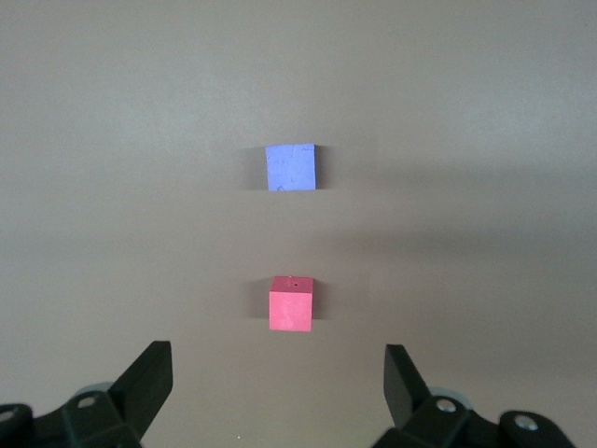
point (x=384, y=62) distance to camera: 48.6 cm
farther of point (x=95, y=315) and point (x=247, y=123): Point (x=95, y=315)
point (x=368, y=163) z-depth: 51.8 cm
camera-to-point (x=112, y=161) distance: 53.3 cm
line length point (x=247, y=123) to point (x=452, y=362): 49.2 cm
